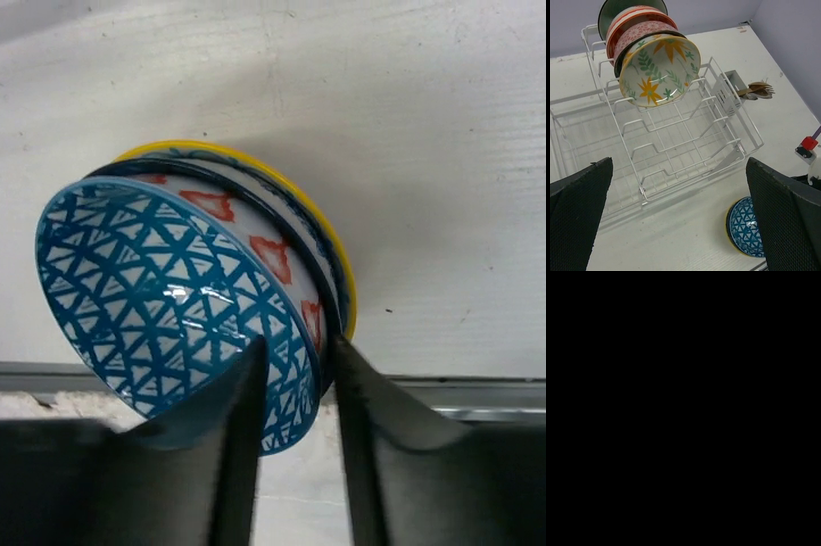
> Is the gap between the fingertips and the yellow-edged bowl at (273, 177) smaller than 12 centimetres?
yes
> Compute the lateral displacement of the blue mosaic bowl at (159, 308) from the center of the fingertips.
My estimate is 6.5 centimetres to the left.
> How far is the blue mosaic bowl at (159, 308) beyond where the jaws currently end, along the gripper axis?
That'd be 3.7 centimetres.
